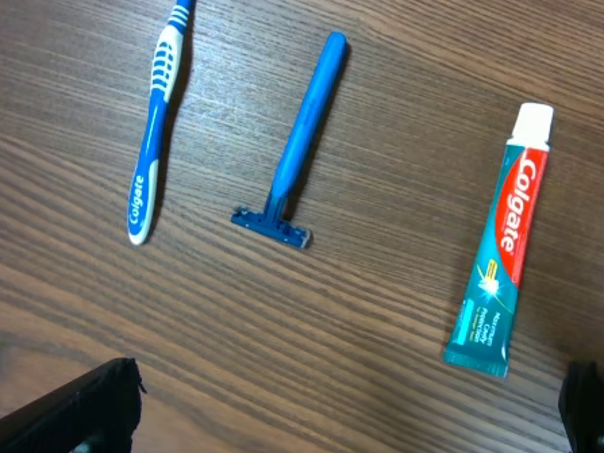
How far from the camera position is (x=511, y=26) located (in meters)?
0.220

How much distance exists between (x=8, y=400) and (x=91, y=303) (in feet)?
0.258

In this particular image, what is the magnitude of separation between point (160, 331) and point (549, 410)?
0.743ft

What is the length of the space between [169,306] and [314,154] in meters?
0.119

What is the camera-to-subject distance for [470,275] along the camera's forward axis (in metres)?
0.227

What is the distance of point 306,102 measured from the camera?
0.226 m

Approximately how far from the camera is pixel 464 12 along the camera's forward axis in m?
0.223

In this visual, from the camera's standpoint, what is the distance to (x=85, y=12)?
25.1 cm

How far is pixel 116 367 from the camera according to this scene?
9.3 cm

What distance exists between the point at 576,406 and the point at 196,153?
0.215 m

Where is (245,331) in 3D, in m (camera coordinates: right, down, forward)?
(-0.031, 0.060, 0.254)

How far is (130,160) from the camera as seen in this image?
0.254 metres

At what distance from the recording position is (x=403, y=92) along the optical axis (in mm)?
231

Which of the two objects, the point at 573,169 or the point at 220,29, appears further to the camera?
the point at 220,29

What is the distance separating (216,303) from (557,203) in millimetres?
197

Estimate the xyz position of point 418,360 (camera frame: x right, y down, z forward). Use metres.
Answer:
(0.066, 0.076, 0.242)

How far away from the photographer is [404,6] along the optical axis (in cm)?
22.7

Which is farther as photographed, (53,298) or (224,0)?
(53,298)

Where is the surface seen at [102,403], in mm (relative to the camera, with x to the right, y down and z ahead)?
(-37, 33, 87)

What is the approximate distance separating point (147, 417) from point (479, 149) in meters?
0.243

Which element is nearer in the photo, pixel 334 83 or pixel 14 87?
pixel 334 83
